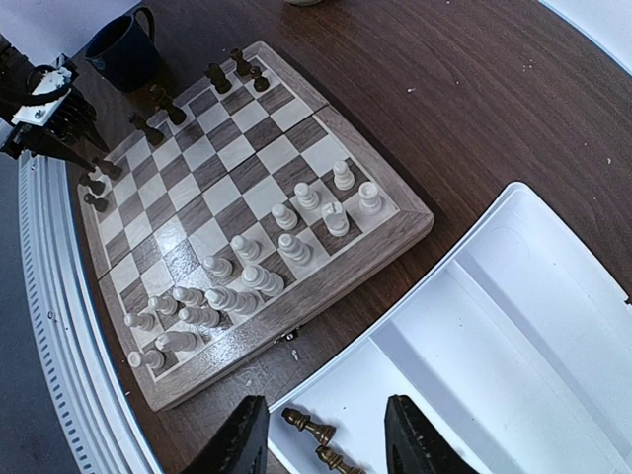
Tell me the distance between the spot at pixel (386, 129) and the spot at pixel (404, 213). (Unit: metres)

Straight line: 0.099 m.

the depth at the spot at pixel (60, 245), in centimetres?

Looks like 34.5 cm.

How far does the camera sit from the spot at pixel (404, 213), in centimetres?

Roughly 24.9 cm.

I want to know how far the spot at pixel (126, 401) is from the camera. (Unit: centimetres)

The spot at pixel (126, 401) sits about 26.9 cm away.

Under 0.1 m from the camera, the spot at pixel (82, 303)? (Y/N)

N

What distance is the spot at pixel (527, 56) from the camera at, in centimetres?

30.1 cm.

